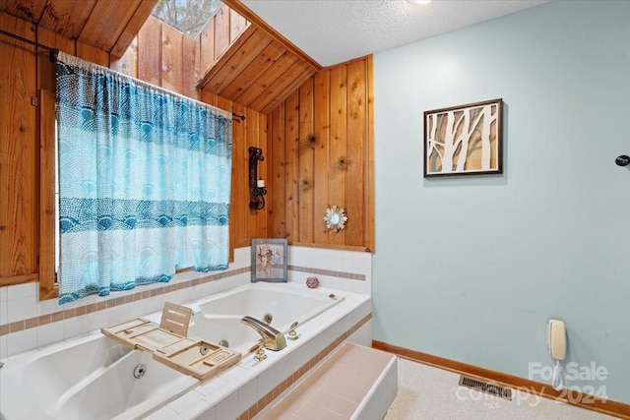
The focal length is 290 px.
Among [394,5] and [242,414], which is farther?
[394,5]

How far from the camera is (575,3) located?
1.87m

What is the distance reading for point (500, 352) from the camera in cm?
210

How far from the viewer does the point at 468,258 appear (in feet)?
7.29

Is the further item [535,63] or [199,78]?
[199,78]

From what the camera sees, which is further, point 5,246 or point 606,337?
point 606,337

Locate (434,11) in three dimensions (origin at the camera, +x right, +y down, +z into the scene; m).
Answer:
(0.84, -1.39, 2.03)

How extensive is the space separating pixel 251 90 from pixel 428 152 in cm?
170

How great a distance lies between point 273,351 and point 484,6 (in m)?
2.61

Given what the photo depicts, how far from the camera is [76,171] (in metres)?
1.67

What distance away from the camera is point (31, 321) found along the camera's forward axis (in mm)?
1577

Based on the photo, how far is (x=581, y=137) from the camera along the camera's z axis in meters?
1.86

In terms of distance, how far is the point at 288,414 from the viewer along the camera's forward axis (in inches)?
55.9

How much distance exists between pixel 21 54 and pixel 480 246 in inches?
121

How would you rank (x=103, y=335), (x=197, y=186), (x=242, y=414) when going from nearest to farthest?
(x=242, y=414) → (x=103, y=335) → (x=197, y=186)

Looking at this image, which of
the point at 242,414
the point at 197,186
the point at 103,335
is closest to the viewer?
the point at 242,414

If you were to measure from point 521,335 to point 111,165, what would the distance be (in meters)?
2.97

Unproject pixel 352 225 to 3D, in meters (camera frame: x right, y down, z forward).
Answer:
(0.35, 0.15, 2.72)

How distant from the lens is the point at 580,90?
1862mm

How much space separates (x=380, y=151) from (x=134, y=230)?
6.58ft

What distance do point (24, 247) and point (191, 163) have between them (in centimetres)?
112

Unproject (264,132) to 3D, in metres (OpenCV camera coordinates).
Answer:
(-0.55, -0.85, 3.16)

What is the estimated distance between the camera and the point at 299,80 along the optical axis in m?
2.90
